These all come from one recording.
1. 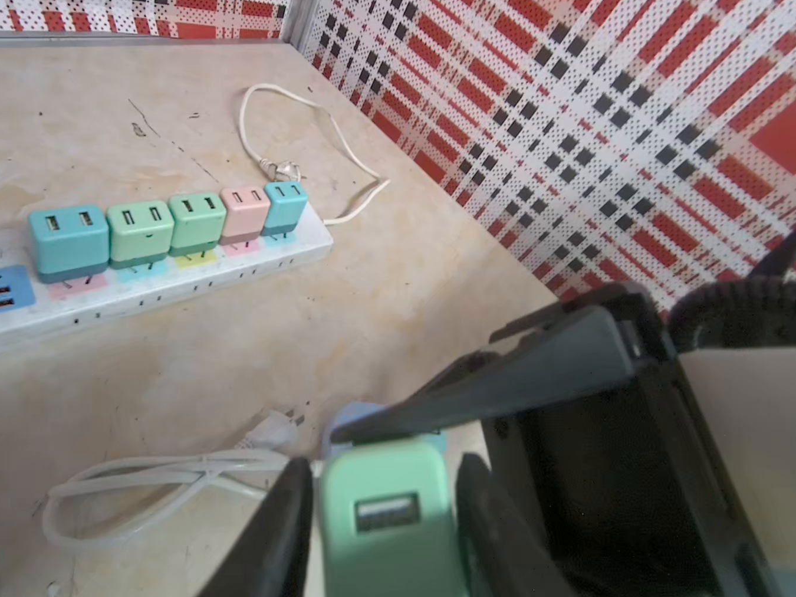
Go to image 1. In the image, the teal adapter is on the left.
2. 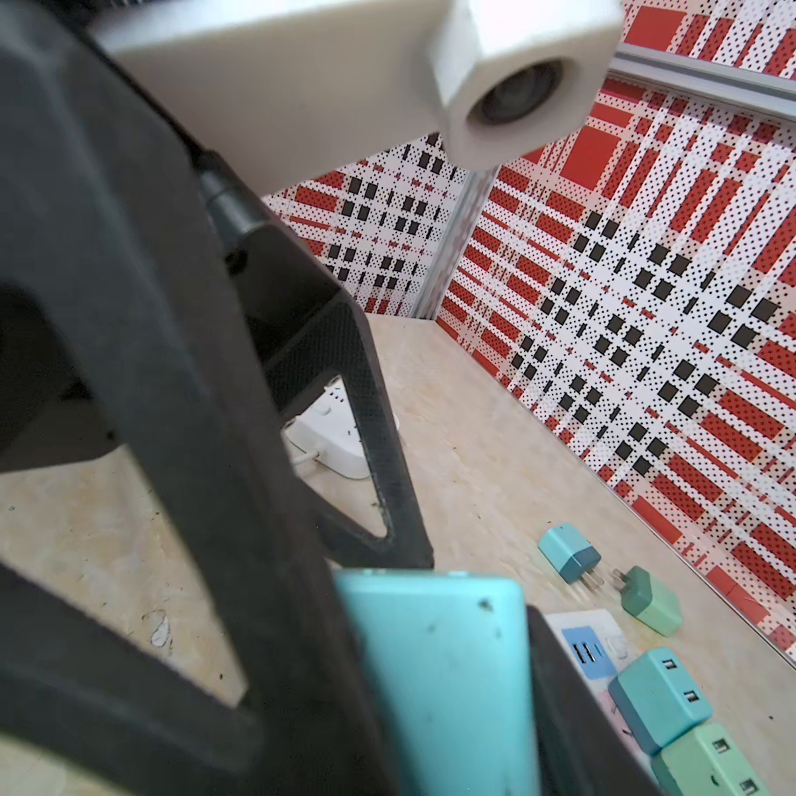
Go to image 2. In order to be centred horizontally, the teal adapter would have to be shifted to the left.
